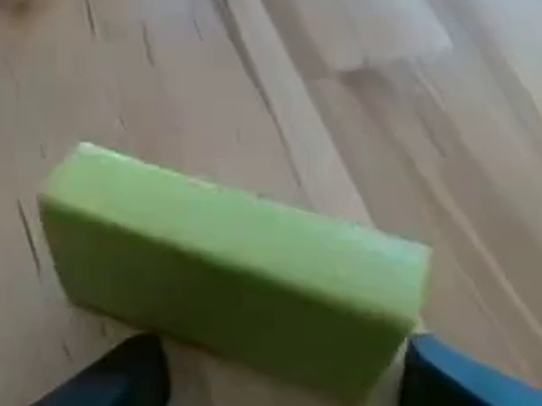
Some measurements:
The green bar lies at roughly 7.8 centimetres from the camera.
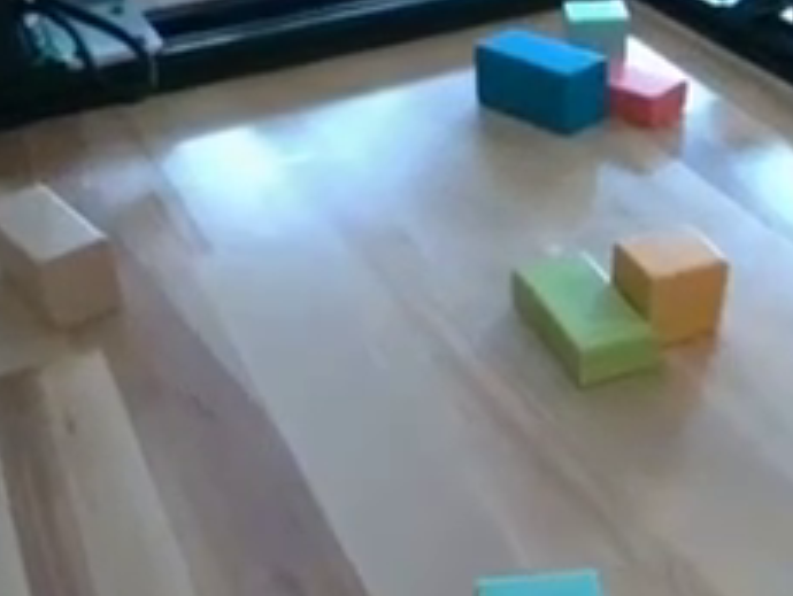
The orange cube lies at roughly 38.0 centimetres from the camera.
